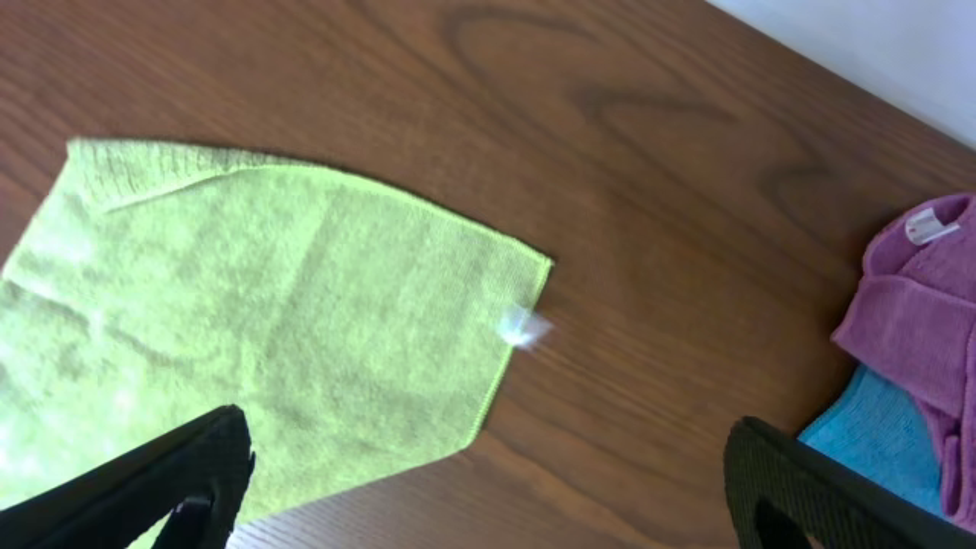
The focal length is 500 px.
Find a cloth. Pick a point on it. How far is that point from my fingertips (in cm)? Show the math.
Where the fingertips would meet: at (482, 453), depth ≈ 9.5 cm
Cloth: at (229, 276), depth ≈ 30.7 cm
Forward = object depth - fingertip depth = 30.7 - 9.5 = 21.2 cm
Right of the fingertips ≈ -15.8 cm
Down from the fingertips ≈ -3.2 cm
Distance = sqrt(forward^2 + right^2 + down^2) = sqrt(21.2^2 + (-15.8)^2 + (-3.2)^2) = 26.6 cm
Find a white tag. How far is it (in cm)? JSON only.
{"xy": [923, 226], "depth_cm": 32.0}
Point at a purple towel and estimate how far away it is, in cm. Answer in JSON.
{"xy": [909, 322], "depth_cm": 30.9}
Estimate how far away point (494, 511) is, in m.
0.305
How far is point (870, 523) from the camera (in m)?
0.061
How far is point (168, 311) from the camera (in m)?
0.304
